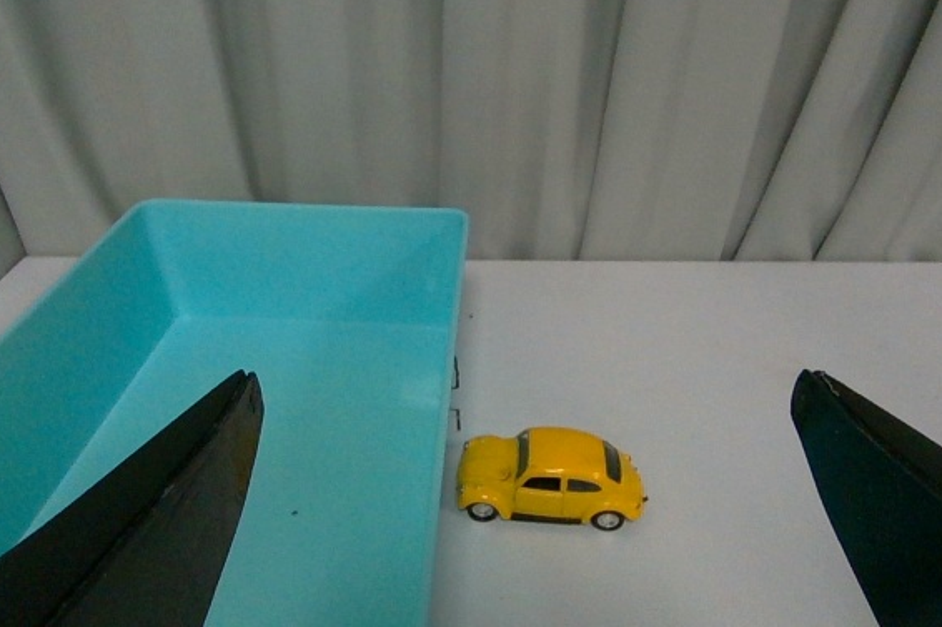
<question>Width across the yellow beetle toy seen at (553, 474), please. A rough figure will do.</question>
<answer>5 cm.</answer>
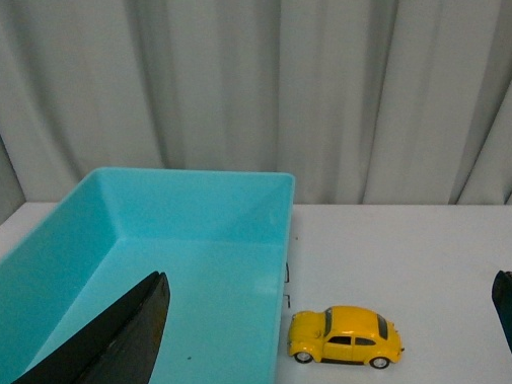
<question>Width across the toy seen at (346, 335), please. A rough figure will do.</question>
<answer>5 cm.</answer>
